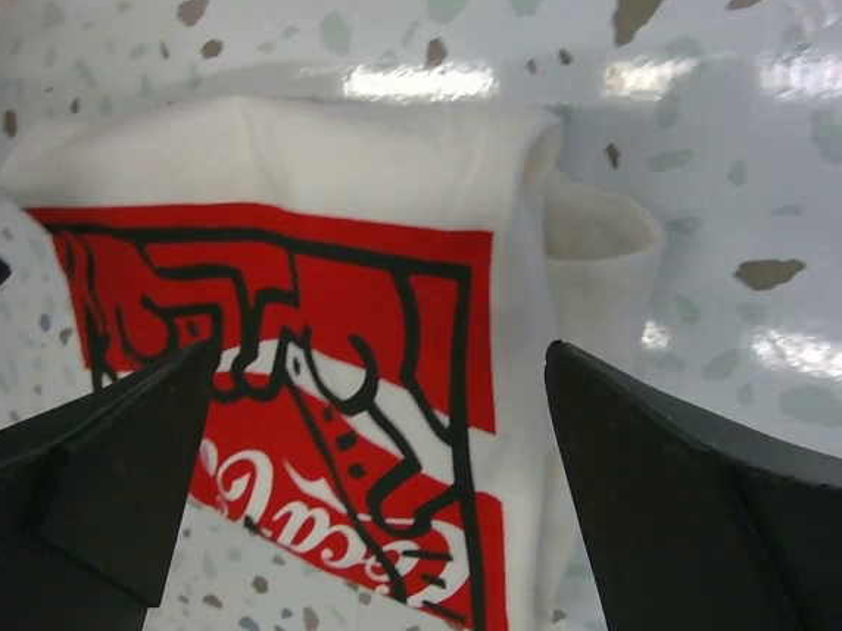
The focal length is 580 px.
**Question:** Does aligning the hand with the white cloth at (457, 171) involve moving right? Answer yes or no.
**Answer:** Yes

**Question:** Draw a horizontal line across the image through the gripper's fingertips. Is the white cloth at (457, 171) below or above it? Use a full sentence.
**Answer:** In the image, the white cloth at (457, 171) is above the gripper's fingertips.

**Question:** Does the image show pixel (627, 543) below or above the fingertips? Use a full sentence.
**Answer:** Pixel (627, 543) appears below the fingertips in the image.

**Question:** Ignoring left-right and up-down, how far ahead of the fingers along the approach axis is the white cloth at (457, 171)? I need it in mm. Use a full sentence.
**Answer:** The fingertips would come level with the white cloth at (457, 171) after a forward move of 56 mm.

